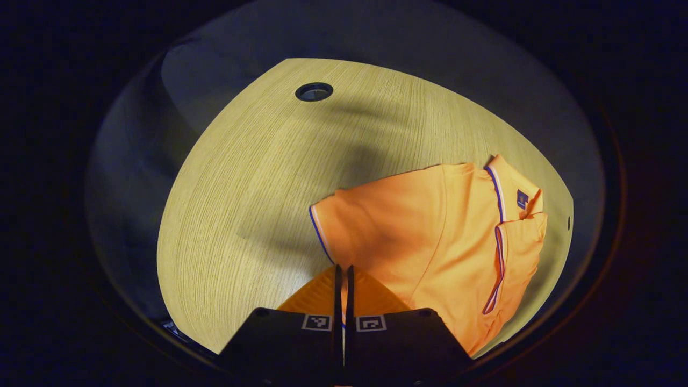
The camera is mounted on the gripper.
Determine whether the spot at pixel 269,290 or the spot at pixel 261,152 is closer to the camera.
the spot at pixel 269,290
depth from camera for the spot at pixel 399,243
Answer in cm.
about 15.8cm
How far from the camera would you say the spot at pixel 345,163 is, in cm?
about 17.8cm
